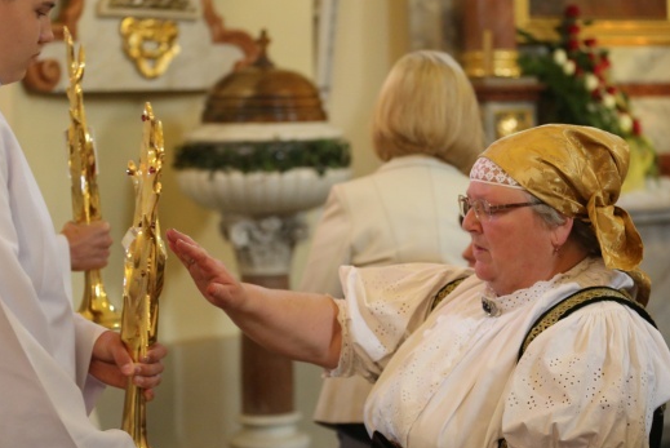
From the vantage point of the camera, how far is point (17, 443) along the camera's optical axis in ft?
7.16

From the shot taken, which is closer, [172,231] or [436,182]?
[172,231]

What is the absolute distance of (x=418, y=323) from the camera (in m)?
2.89

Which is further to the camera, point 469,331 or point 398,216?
point 398,216

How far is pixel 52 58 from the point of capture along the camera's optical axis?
205 inches

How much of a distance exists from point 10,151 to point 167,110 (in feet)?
11.3

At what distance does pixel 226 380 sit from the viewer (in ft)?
19.6

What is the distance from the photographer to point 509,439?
7.94ft

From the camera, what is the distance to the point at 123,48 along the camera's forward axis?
217 inches

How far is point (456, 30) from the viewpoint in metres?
7.43

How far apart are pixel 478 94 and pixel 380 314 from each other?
14.2 ft

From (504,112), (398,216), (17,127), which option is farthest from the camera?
(504,112)

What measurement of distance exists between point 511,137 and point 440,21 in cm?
484

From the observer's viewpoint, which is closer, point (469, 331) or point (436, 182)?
point (469, 331)

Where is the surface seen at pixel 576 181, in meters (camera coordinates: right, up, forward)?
(0.48, 0.08, 2.56)

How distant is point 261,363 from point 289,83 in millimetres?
1175

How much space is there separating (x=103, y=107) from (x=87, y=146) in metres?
2.27

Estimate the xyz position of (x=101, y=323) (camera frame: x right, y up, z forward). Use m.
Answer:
(-0.64, -0.27, 3.54)

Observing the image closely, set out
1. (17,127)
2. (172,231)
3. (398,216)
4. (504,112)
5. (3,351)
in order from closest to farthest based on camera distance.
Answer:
(3,351), (172,231), (398,216), (17,127), (504,112)

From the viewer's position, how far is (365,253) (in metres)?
3.85

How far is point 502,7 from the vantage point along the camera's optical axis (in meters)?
7.24

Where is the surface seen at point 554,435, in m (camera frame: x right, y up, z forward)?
(0.40, -0.39, 2.37)

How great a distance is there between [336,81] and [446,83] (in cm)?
324
